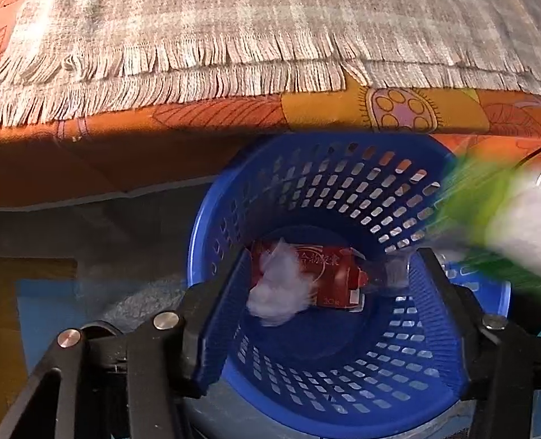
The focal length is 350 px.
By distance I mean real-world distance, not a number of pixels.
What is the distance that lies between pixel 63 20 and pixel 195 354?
23.5 cm

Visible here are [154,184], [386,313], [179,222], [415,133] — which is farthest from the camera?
[179,222]

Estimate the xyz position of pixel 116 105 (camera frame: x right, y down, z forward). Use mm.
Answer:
(-93, -62, 181)

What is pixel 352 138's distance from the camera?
271 millimetres

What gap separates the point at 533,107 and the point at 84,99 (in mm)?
356

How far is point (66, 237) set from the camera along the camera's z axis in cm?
44.4

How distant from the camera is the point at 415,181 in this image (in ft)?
1.002

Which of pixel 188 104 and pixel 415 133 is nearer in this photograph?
pixel 188 104

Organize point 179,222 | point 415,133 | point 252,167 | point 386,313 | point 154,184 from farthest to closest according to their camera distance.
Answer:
point 179,222
point 386,313
point 154,184
point 252,167
point 415,133

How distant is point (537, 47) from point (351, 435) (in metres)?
0.408

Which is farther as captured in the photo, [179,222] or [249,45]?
[179,222]

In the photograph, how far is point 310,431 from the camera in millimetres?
192

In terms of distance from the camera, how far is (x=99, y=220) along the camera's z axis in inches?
17.97

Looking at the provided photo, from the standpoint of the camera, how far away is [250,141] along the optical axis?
0.239 m

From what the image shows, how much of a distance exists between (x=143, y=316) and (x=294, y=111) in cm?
36.3

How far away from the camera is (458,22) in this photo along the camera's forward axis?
0.236 metres

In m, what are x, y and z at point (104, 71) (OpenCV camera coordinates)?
(-0.107, -0.086, 0.183)

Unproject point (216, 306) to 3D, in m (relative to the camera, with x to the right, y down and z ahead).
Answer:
(-0.015, 0.023, 0.090)

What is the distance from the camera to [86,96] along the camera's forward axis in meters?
0.180

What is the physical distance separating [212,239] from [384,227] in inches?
9.36

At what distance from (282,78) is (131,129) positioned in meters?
0.095

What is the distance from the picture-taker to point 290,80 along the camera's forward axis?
7.80 inches

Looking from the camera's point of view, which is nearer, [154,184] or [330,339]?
[154,184]
